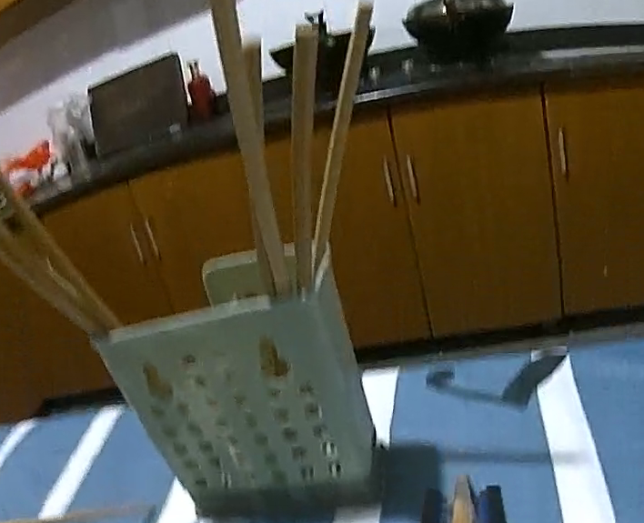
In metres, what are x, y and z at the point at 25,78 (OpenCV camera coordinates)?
(-1.349, -0.849, 2.141)

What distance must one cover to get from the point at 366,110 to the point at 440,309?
59.2cm

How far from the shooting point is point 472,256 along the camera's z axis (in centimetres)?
146.4

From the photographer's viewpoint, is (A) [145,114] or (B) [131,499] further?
(A) [145,114]

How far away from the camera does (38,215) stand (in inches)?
66.09

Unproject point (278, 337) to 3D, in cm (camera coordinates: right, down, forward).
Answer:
(-2.1, 3.6, 26.7)

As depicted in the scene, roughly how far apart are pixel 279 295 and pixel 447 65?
4.691ft

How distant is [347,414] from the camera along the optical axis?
0.943 ft

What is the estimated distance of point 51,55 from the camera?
2083mm

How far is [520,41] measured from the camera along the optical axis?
171.8 centimetres

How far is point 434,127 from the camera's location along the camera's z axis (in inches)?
53.37

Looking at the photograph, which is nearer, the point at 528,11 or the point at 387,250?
the point at 387,250

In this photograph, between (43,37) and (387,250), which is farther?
(43,37)

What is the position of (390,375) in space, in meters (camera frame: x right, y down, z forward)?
(0.053, 0.089, 0.431)

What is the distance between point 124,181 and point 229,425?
1429 millimetres

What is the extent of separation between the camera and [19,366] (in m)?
1.90

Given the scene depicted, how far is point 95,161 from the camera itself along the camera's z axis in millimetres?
2106

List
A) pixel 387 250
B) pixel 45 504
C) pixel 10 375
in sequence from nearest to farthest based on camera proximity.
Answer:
pixel 45 504, pixel 387 250, pixel 10 375

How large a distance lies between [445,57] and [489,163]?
1.280 feet

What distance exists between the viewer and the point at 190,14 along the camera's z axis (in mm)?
1924

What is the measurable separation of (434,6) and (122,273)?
1198 millimetres

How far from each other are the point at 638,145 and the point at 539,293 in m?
0.50

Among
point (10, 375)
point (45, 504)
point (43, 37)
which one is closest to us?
point (45, 504)
